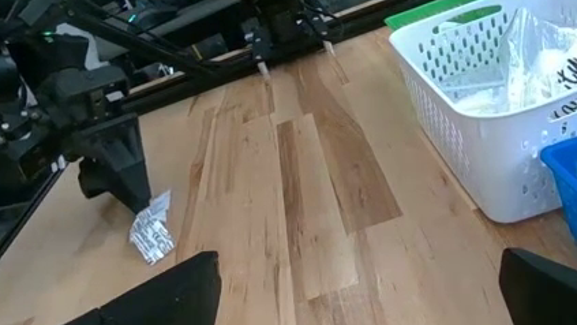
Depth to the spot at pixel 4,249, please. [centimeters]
About 50.5 cm from the camera.
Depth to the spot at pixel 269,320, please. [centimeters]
About 27.7 cm from the camera.
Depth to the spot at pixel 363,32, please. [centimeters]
About 71.3 cm from the camera.
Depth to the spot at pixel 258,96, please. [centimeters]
About 63.0 cm from the camera.
